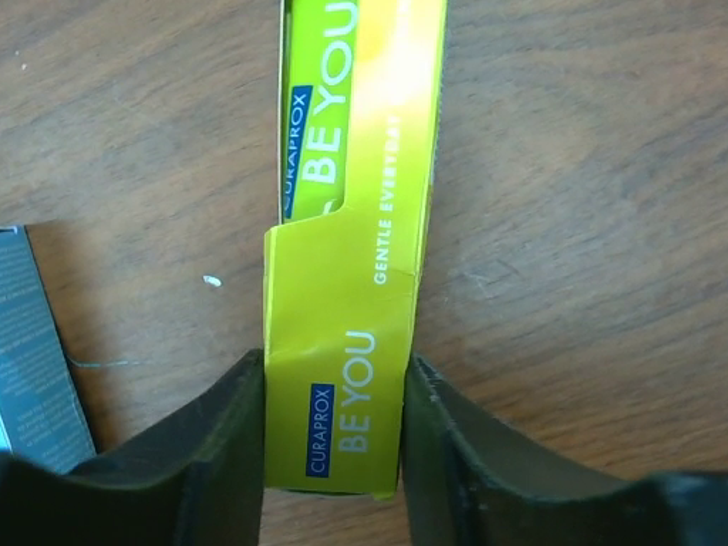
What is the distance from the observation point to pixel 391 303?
0.403ft

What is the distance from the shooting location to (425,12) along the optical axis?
0.374 ft

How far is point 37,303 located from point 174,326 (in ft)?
0.129

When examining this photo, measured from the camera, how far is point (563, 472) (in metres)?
0.072

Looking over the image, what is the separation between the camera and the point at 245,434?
9.9 cm

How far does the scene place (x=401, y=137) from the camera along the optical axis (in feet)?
0.385

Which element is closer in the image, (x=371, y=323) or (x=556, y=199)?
(x=371, y=323)

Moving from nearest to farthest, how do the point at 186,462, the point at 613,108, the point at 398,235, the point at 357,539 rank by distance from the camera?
the point at 186,462 → the point at 398,235 → the point at 613,108 → the point at 357,539

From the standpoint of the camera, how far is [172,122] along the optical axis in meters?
0.153

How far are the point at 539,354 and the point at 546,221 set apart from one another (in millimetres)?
38

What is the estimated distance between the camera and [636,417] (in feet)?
0.544

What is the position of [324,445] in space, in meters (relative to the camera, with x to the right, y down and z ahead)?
(-0.009, 0.040, 0.127)

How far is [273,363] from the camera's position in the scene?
12.5cm

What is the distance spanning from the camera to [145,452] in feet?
0.258

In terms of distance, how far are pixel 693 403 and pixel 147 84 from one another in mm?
180

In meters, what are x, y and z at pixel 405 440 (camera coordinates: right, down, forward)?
(0.009, 0.038, 0.125)

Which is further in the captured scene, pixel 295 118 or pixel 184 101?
pixel 184 101

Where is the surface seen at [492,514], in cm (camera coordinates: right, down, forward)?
(1.3, 2.5, 5.8)

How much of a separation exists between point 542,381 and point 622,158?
66mm

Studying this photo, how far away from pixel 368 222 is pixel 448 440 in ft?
0.168

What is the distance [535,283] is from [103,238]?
125mm

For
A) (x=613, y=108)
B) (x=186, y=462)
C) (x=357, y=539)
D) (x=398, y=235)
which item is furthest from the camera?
(x=357, y=539)
